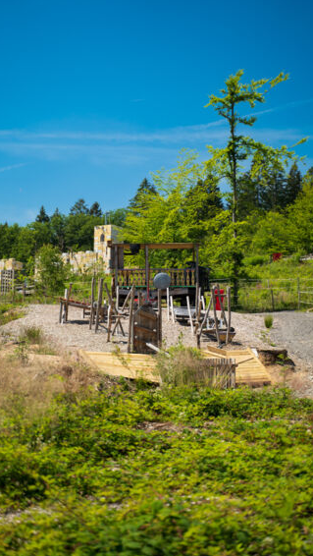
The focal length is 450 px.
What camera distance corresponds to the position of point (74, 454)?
4464 mm

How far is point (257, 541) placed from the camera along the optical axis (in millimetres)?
2870

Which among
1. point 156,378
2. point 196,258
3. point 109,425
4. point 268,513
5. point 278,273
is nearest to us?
point 268,513

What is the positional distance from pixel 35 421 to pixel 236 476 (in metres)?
2.29

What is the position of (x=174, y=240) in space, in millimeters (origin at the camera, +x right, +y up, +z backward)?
(998, 2136, -25450)

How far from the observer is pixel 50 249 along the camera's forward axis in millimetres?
23885

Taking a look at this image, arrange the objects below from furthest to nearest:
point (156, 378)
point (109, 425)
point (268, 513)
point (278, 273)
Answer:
point (278, 273), point (156, 378), point (109, 425), point (268, 513)

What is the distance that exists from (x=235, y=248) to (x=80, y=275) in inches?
512

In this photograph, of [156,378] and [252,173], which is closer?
[156,378]

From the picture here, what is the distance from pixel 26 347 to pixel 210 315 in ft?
30.7

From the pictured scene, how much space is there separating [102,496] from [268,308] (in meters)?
19.9

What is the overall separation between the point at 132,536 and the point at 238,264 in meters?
21.4

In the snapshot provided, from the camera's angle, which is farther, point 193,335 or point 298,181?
point 298,181

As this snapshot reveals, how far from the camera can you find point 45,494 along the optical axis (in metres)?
3.75

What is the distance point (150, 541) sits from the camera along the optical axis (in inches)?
101

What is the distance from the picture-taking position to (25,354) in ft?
27.3

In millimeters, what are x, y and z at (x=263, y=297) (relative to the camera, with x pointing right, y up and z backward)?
(5577, -996, -23535)

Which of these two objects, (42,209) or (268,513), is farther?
(42,209)

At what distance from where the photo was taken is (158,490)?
3552 millimetres

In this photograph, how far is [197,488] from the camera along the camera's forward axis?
370 cm

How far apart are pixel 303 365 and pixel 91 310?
22.6 ft

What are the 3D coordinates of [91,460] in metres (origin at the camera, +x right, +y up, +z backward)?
(-0.64, -1.79, -4.45)

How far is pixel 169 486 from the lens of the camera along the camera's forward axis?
12.5 ft
